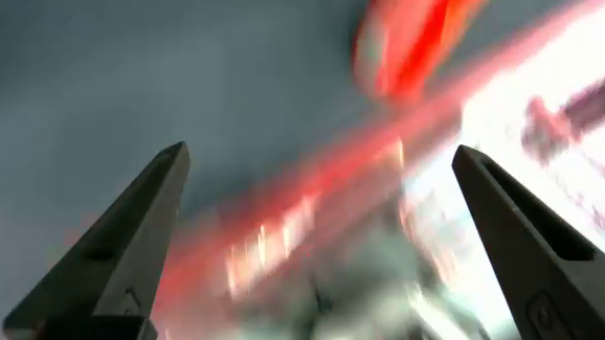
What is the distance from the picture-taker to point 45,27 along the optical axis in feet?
0.77

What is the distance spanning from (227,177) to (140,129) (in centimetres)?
6.4

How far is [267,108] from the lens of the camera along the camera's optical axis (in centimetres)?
23.5

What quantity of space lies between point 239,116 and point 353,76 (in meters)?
0.09

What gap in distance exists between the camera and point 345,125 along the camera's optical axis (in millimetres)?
239

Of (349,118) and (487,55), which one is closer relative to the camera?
(349,118)

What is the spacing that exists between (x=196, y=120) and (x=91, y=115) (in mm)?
65

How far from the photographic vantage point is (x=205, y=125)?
0.22m

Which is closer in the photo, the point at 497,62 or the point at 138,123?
the point at 138,123

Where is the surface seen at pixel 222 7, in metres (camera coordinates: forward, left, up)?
(0.267, 0.063, 0.127)

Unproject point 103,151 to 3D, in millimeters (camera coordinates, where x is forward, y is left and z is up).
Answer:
(206, 122, 11)

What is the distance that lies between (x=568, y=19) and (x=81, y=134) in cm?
45.6

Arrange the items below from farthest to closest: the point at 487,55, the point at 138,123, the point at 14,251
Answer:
1. the point at 487,55
2. the point at 138,123
3. the point at 14,251

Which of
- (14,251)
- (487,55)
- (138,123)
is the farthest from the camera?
(487,55)

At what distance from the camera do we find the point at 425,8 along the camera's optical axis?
8.20 inches

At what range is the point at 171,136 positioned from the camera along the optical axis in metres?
0.22

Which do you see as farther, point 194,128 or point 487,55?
point 487,55

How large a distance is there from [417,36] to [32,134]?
249 millimetres

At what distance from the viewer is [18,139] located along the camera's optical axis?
20.1 centimetres

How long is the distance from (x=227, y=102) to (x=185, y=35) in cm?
6.6

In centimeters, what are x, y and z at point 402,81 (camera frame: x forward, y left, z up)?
(26.1, -7.6, 6.7)

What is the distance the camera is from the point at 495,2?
321mm

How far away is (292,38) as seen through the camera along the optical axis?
0.26m
